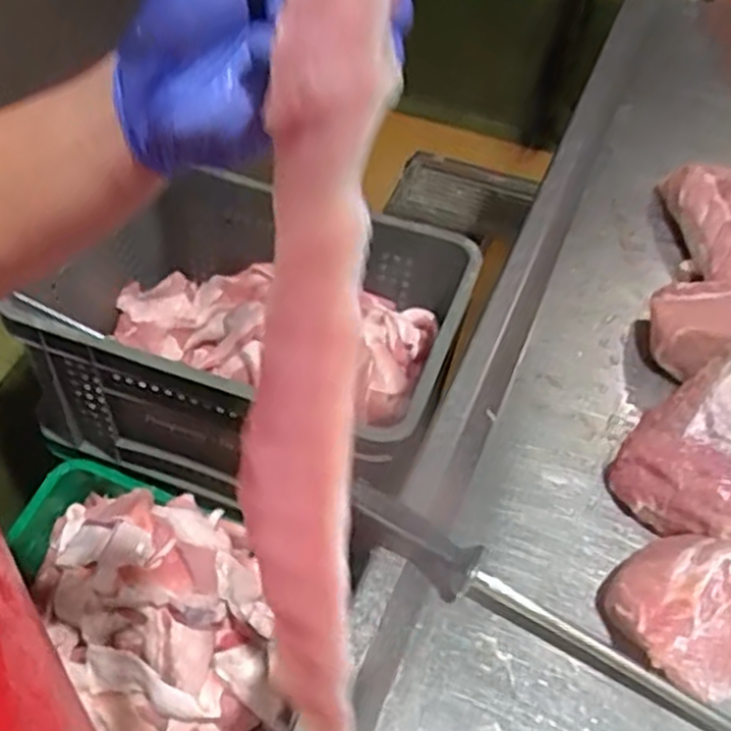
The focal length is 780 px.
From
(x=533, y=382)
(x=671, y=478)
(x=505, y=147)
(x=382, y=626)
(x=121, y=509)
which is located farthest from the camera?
(x=505, y=147)

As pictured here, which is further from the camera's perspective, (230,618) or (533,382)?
(230,618)

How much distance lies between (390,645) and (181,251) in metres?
0.784

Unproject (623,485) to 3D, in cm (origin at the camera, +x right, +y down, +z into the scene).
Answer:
(22.6, 10.7, 71.6)

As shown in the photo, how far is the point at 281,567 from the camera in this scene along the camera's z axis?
0.373 m

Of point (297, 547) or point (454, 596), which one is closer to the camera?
point (297, 547)

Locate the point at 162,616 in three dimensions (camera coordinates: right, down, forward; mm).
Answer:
(-250, 309, 928)

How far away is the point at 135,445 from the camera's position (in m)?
1.021

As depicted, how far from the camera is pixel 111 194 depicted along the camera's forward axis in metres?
0.353

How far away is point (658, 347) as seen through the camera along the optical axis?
85.6 centimetres

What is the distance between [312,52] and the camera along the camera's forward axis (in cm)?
28.1

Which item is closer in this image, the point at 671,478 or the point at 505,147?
the point at 671,478

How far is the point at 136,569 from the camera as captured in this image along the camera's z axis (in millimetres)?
927

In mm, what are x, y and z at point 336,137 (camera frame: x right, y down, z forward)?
(-11, -81, 284)

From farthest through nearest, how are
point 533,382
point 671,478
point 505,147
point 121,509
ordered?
point 505,147 → point 121,509 → point 533,382 → point 671,478

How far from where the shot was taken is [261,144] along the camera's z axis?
0.304m

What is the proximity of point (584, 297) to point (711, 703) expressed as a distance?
47.1 cm

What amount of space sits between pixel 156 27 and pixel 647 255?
32.88 inches

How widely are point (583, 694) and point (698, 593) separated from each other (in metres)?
0.118

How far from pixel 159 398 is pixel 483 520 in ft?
1.436

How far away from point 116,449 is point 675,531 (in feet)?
2.278

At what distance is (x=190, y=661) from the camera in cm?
95.1

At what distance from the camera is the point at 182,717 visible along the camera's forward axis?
935 millimetres
